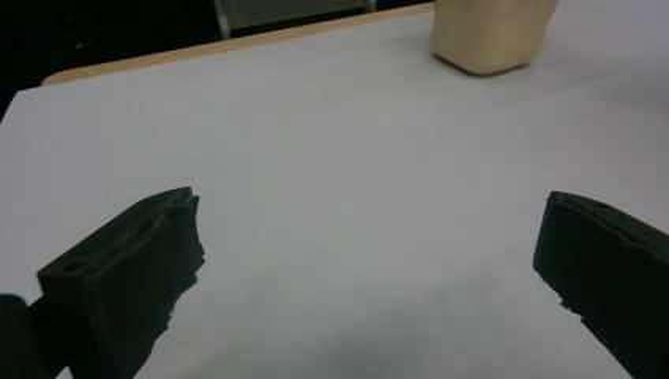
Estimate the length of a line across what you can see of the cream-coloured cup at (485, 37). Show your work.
True span ≈ 9.6 cm
Edges: (431, 37), (541, 37)
Span in pixels = 541 - 431 = 110 px
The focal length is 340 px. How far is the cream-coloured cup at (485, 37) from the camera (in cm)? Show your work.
Distance from the camera = focal length * true span / span in pixels = 340 * 9.6 / 110 = 29.7 cm
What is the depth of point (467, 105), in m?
0.278
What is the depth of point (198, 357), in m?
0.139
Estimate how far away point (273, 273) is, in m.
0.167
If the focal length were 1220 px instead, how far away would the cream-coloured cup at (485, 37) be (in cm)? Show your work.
Distance from the camera = focal length * true span / span in pixels = 1220 * 9.6 / 110 = 106.5 cm
